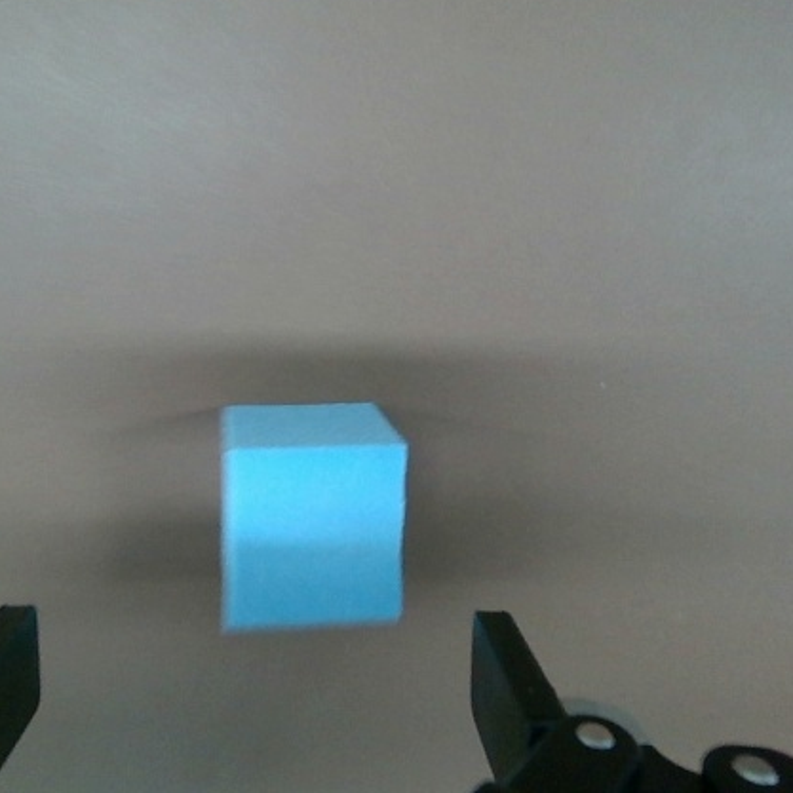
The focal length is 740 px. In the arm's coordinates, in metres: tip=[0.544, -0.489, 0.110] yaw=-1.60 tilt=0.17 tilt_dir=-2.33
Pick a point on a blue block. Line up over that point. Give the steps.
Blue block: at (312, 474)
Where the gripper would land: (250, 554)
Error right in the picture ~ 0.017 m
Error up in the picture ~ 0.022 m
Picture right, in the arm's axes = (cos(yaw), sin(yaw)) = (cos(-1.60), sin(-1.60)) = (-0.029, -1.000)
Picture up, in the arm's axes = (-sin(yaw), cos(yaw)) = (1.000, -0.029)
Move = error right * picture right + error up * picture up = 0.017 * (-0.029, -1.000) + 0.022 * (1.000, -0.029) = (0.022, -0.018) m
New position = tip + move = (0.544, -0.489) + (0.022, -0.018) = (0.566, -0.507) m
Length of the move = sqrt(0.022**2 + (-0.018)**2) = 0.028 m
Lined up before moving (within 0.02 m)? 0.028 >= 0.02, so no
